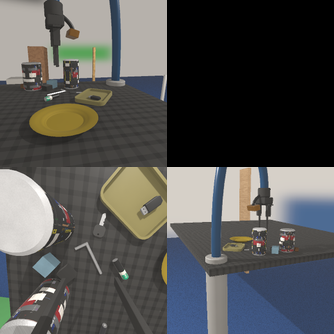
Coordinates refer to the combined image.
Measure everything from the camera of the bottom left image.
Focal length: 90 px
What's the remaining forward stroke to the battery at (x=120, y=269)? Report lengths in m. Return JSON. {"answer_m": 0.086}
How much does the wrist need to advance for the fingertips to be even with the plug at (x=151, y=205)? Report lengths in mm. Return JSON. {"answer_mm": 88}
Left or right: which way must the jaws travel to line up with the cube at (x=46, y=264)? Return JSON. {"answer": "left"}
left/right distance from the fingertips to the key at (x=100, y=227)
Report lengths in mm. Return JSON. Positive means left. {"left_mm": -22}
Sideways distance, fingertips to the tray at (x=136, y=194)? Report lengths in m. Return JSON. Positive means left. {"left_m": -0.088}
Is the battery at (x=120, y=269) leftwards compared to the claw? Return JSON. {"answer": false}
